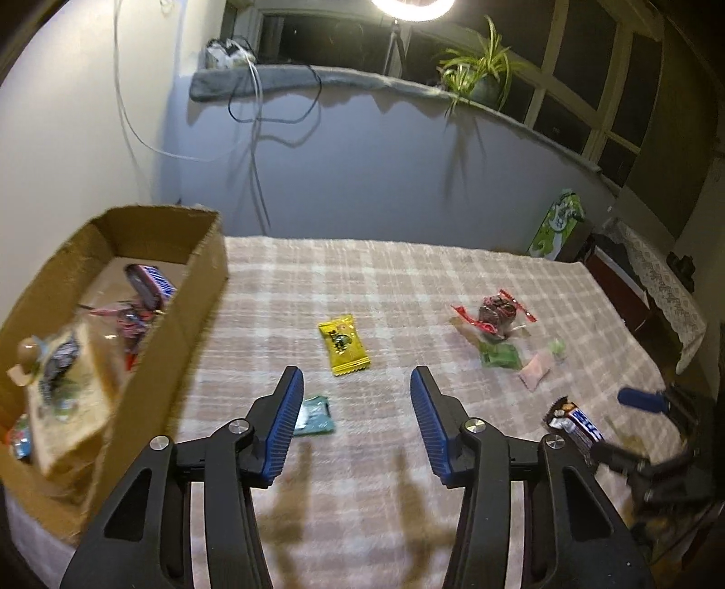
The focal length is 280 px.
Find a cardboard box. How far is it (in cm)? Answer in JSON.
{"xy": [159, 234], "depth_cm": 21.5}
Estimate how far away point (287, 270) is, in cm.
25.7
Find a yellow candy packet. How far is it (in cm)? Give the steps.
Position in the image: (348, 356)
Endpoints: (328, 350), (359, 339)
Span in pixels = sqrt((359 - 328)^2 + (350 - 339)^2) = 33 px
Physical span ≈ 2.4 cm
Depth = focal length * physical span / span in pixels = 280 * 2.4 / 33 = 20.4 cm
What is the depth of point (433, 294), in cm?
27.0
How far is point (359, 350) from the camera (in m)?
0.202
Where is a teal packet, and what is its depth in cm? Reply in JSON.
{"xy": [313, 420], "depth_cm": 16.1}
